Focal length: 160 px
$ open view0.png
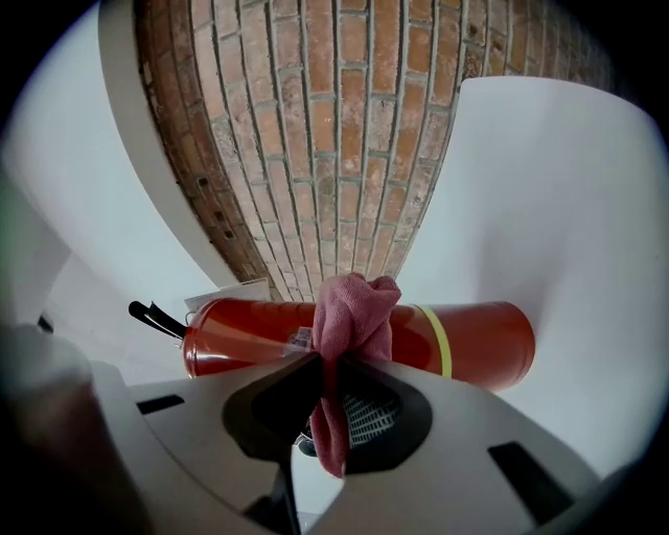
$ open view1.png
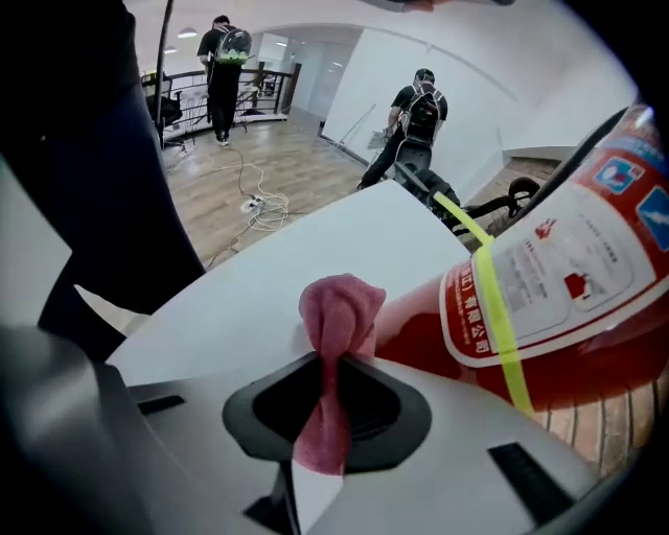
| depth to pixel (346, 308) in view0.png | 102 millimetres |
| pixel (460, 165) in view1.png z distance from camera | 1414 millimetres |
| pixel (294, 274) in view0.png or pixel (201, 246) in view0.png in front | pixel (201, 246) in view0.png |
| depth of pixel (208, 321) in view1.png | 136 millimetres |
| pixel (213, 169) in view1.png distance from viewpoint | 1233 millimetres |
